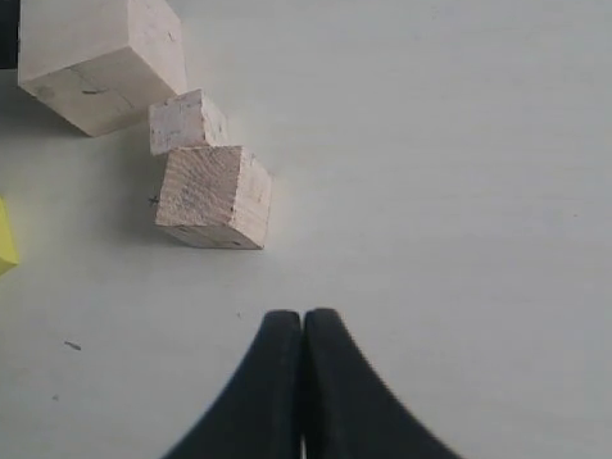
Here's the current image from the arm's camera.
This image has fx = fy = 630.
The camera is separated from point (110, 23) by 37.8 cm.
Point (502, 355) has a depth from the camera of 33.4 cm.
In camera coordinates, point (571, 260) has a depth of 33.8 cm.
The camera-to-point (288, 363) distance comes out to 9.6 cm.
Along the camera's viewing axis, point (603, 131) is 35.2 cm out.
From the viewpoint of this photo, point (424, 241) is 36.4 cm away.
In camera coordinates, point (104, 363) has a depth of 40.6 cm.
